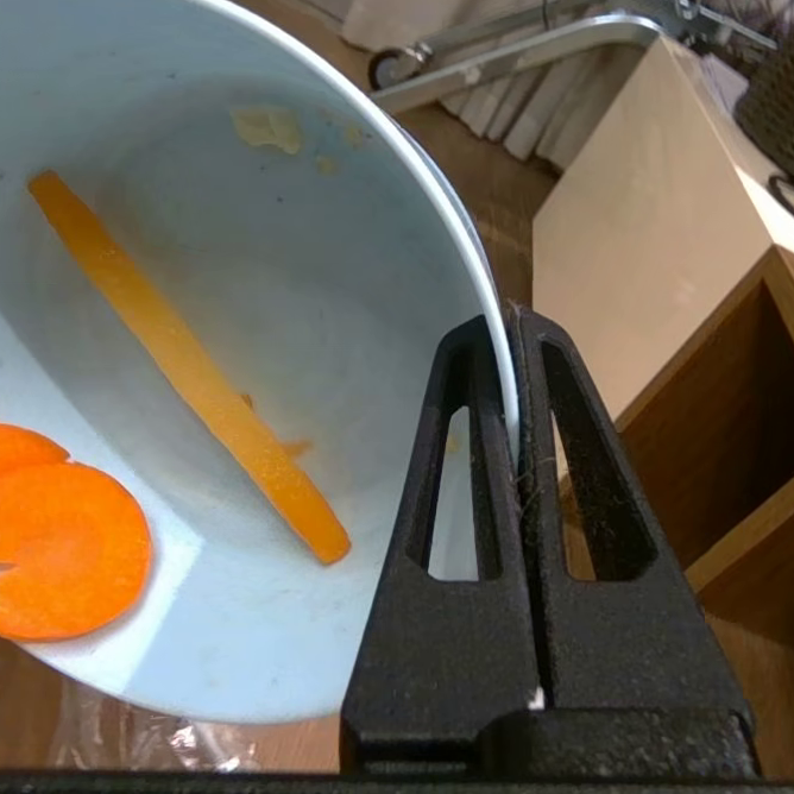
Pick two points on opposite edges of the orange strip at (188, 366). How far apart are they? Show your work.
Real span ≈ 9.6 cm
Edge pixels: (36, 176), (341, 557)
Span in pixels = √((341 − 36)² + (557 − 176)²) = 488 px
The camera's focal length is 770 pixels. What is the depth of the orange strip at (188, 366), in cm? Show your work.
Depth = focal length × real span ÷ span in pixels = 770 × 9.6 ÷ 488 = 15.1 cm
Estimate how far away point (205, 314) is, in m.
0.167
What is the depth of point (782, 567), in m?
0.395
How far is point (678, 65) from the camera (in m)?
0.834
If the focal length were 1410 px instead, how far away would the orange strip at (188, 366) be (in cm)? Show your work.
Depth = focal length × real span ÷ span in pixels = 1410 × 9.6 ÷ 488 = 27.7 cm
